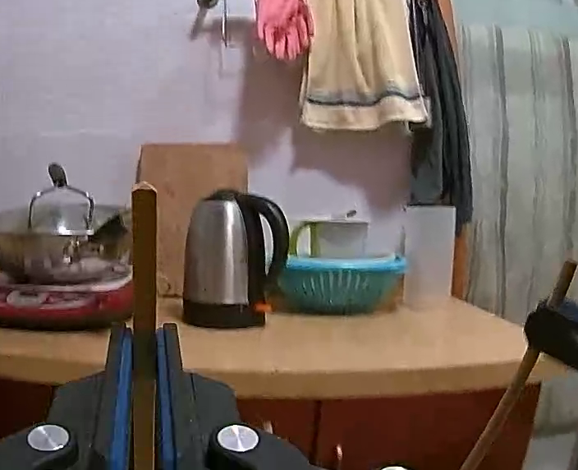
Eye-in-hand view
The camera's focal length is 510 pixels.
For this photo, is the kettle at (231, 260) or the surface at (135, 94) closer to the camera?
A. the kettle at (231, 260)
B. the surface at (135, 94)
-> A.
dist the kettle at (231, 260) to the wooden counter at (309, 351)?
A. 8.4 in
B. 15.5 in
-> A.
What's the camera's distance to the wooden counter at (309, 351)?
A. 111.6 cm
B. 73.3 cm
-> B.
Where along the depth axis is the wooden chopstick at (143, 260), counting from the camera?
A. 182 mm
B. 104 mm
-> B.
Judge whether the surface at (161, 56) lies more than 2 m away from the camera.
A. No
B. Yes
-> A.
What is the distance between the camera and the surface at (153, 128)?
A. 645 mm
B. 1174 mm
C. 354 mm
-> B.
